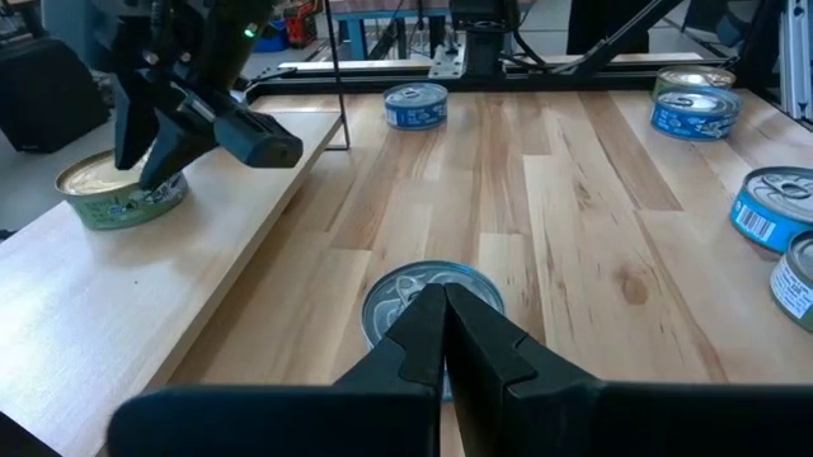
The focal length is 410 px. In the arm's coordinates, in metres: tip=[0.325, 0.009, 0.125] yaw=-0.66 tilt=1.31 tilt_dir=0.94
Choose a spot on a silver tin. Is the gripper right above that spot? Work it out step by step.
Silver tin: at (386, 305)
Where the gripper would land: below the picture
Gap right in the picture ≈ -0.032 m
Gap up in the picture ≈ 0.099 m
Picture right, in the arm's axes = (cos(yaw), sin(yaw)) = (cos(-0.66), sin(-0.66)) = (0.790, -0.613)
Picture up, in the arm's axes = (-sin(yaw), cos(yaw)) = (0.613, 0.790)
Move = gap right × picture right + gap up × picture up = -0.032 × (0.790, -0.613) + 0.099 × (0.613, 0.790) = (0.035, 0.098) m
New position = tip + move = (0.325, 0.009) + (0.035, 0.098) = (0.360, 0.107) m
Length of the move = √(0.035² + 0.098²) = 0.104 m
Lined up (within 0.02 m)? 0.104 ≥ 0.02, so no
